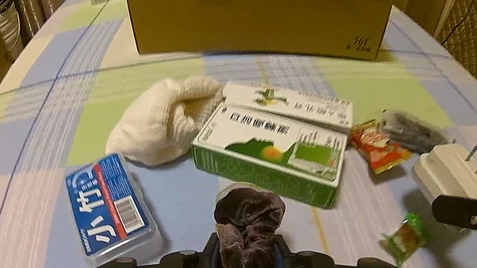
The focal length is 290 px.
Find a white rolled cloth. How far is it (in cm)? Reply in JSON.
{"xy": [163, 121], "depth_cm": 21.1}
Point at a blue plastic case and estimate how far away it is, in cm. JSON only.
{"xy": [111, 205], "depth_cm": 17.9}
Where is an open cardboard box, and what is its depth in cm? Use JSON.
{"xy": [257, 2], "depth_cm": 29.9}
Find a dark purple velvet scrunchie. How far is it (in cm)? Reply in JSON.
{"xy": [247, 234], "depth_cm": 13.4}
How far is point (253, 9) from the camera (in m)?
0.31
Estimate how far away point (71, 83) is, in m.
0.32
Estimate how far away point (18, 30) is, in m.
0.98
